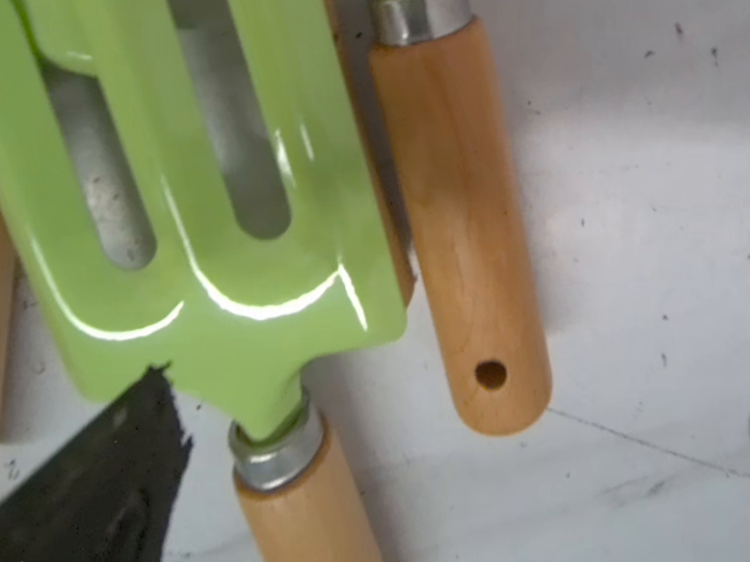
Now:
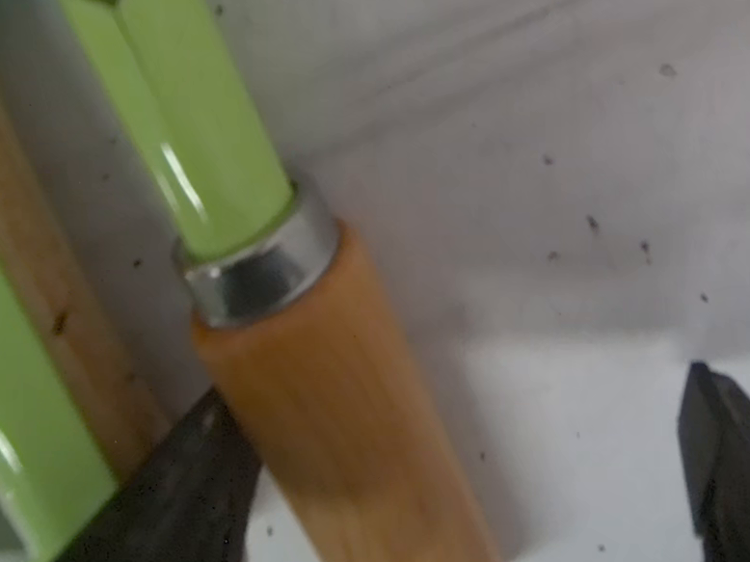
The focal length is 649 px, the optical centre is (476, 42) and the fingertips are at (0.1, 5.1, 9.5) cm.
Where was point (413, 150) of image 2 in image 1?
out of view
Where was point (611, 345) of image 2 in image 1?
[686, 132]
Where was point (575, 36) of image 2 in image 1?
out of view
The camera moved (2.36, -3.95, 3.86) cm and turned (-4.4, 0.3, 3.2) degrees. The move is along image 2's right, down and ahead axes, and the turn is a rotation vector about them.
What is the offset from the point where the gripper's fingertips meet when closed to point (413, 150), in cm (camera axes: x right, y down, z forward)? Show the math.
In image 1: out of view, so can't triangulate
Depth ≈ 8.8 cm
Right of the camera = (x - centre x) * depth / focal length = (413 - 476) * 8.8 / 649 = -0.9 cm
Down from the camera = (y - centre y) * depth / focal length = (150 - 42) * 8.8 / 649 = 1.5 cm
From the fingertips = (right, down, depth) - fingertips = (-0.9, 1.5, 8.8) - (0.1, 5.1, 9.5) = (-1.0, -3.6, -0.7) cm
Between the fingers? no
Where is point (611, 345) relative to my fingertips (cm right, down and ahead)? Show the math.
In image 1: (686, 132)
Lens distortion: small
Corrected for the turn = (686, 132) rotated by (4.4, -0.3, -3.2) degrees = (684, 70)
Shift in y = 70 - 345 = -275 px
Pixels from centre = 70 - 42 = 28 px
Depth = (focal length * move down - pixels from centre * move ahead) / shift = (649 * (-3.95) - 28 * 3.86) / (-275) = (-2563.55 - 108.08) / (-275) = -2671.63 / (-275) = 9.7 cm
Right of the camera ≈ 2.0 cm
Down from the camera ≈ 4.2 cm
From the fingertips = (right, down, depth) - fingertips = (2.0, 4.2, 9.7) - (0.1, 5.1, 9.5) = (1.9, -0.9, 0.2) cm
Between the fingers? maybe
